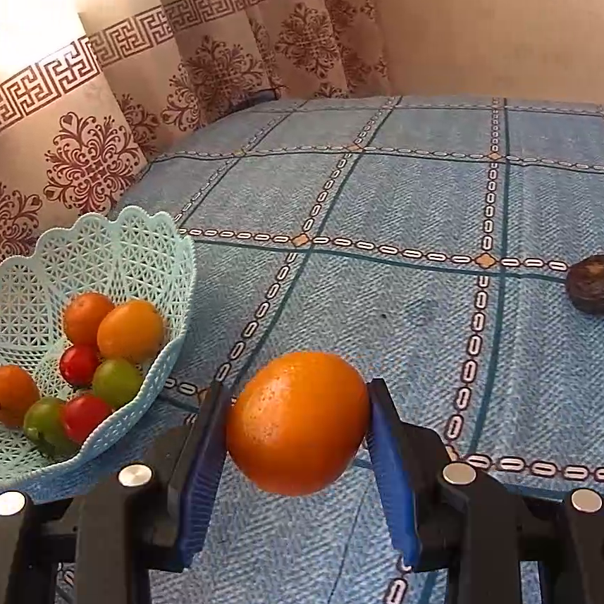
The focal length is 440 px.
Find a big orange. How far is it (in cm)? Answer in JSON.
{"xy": [299, 419], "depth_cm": 10.0}
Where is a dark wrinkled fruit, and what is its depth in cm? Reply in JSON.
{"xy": [600, 282], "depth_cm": 18.6}
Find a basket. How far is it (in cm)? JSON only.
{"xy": [138, 254], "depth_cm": 29.6}
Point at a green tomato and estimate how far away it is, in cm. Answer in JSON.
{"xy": [118, 381], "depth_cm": 21.8}
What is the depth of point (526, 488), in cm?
15.0
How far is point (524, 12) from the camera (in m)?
0.753
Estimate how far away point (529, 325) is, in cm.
20.8
